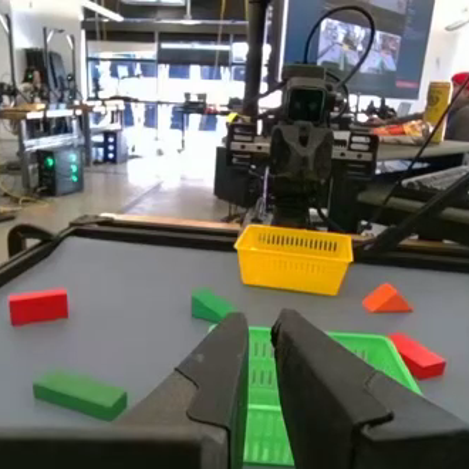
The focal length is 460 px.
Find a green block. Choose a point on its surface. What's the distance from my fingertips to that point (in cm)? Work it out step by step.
Where the fingertips would meet: pixel (260, 340), depth ≈ 11.0 cm
Green block: pixel (212, 307), depth ≈ 52.3 cm
Ahead = object depth - fingertip depth = 52.3 - 11.0 = 41.3 cm
Right of the fingertips ≈ -1.7 cm
Down from the fingertips ≈ 3.5 cm
Straight-line distance = sqrt(ahead^2 + right^2 + down^2) = sqrt(41.3^2 + (-1.7)^2 + 3.5^2) = 41.5 cm
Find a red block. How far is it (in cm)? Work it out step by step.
Location: (39, 306)
Edge pixels: (11, 310), (67, 302)
Size in pixels = sqrt((67 - 11)^2 + (310 - 302)^2) = 57 px
True size ≈ 5.8 cm
Depth = focal length * true size / size in pixels = 460 * 5.8 / 57 = 46.8 cm
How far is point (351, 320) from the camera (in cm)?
54.4
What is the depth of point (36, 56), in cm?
417.2
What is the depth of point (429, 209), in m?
0.711
